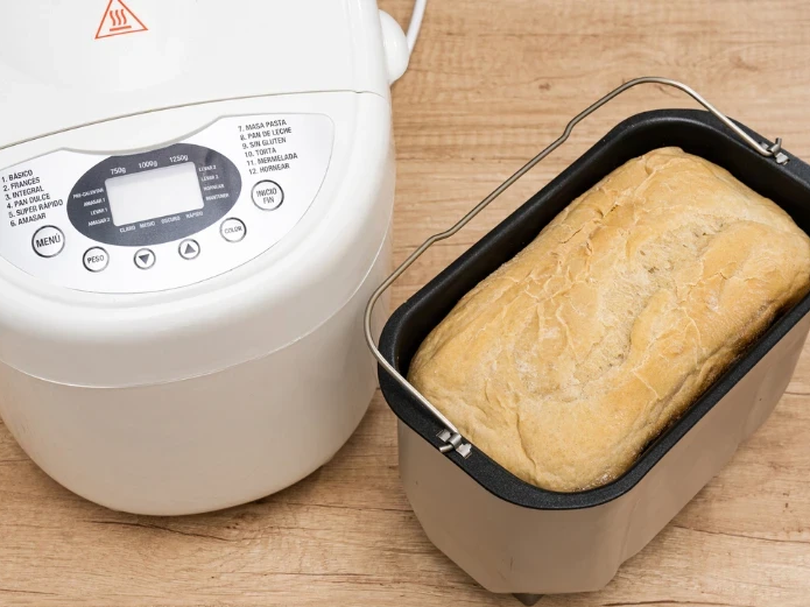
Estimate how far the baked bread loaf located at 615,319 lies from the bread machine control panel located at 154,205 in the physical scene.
23.3 cm
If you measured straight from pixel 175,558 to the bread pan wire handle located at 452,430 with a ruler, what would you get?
22.2 cm
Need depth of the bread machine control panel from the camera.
84.9 cm
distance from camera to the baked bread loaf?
86.4 cm
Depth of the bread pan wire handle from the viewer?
82.4 cm
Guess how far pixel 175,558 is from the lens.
97.0 cm
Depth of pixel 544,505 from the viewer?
80.5 cm
